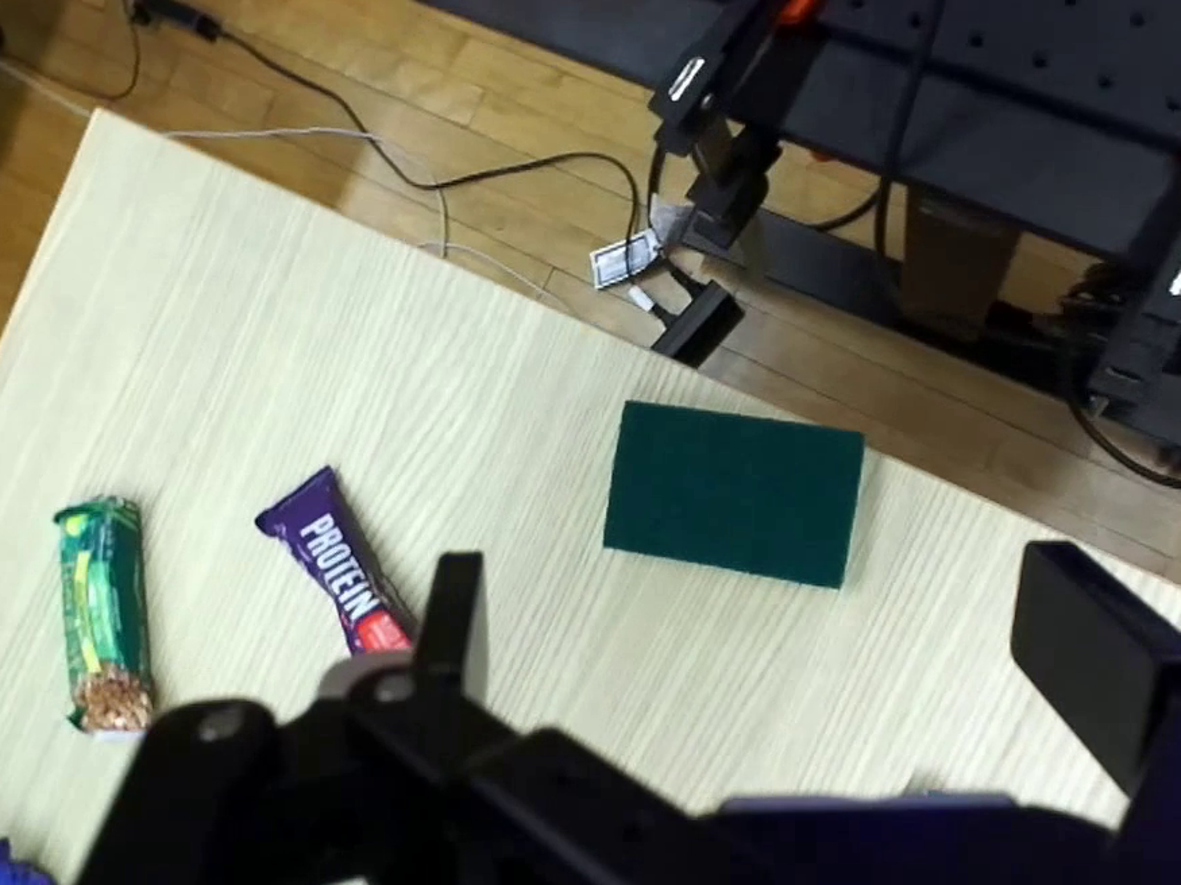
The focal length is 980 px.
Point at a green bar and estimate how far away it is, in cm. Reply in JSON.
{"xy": [101, 615], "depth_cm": 53.7}
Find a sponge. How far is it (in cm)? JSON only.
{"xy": [734, 495], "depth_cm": 43.8}
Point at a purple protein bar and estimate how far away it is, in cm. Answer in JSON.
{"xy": [339, 560], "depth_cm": 48.9}
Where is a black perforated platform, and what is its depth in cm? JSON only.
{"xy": [1045, 147], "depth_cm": 39.1}
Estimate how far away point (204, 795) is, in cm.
9.4
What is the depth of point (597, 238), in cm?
127.7
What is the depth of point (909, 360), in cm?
112.6
